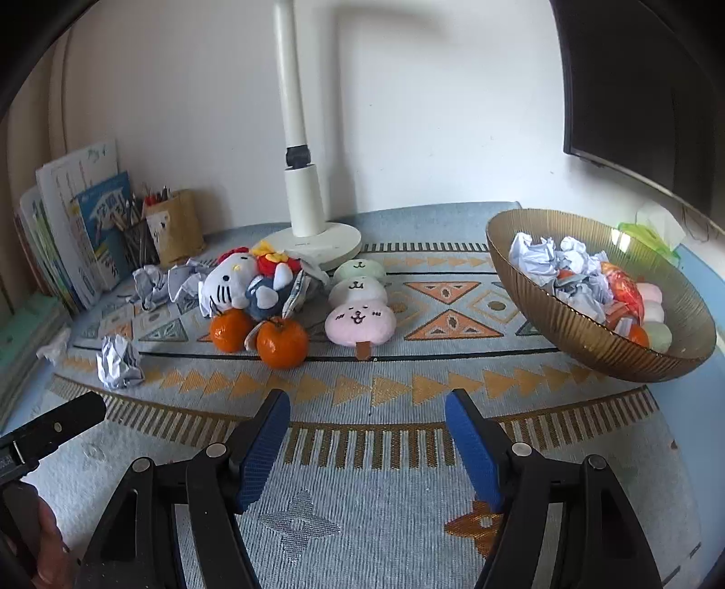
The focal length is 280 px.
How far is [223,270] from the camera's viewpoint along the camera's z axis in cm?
21.9

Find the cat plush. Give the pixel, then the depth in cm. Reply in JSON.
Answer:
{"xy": [236, 282], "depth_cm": 21.7}

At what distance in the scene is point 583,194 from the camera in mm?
360

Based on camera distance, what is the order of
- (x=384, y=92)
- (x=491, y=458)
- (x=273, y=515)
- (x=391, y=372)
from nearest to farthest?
(x=491, y=458) < (x=273, y=515) < (x=391, y=372) < (x=384, y=92)

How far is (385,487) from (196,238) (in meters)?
0.49

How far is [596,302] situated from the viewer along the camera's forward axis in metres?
0.15

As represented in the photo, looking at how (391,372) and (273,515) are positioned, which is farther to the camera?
(391,372)

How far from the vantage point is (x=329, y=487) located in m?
0.14

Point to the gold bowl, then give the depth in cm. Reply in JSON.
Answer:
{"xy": [589, 344], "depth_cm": 13.3}

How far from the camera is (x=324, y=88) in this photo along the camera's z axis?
31.3 centimetres

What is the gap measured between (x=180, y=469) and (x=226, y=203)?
493 mm

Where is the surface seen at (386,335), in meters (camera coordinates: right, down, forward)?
(0.016, 0.012, 0.213)

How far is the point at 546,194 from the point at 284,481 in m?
0.53

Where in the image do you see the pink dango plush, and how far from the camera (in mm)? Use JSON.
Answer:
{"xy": [360, 317], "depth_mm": 212}

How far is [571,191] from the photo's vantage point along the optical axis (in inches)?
14.34

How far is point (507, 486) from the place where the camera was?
0.198ft

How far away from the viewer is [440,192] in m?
0.41

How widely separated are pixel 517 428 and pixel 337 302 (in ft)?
0.56

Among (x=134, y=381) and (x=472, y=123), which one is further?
(x=472, y=123)

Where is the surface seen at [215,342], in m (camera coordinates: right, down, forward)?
(-0.131, 0.019, 0.218)
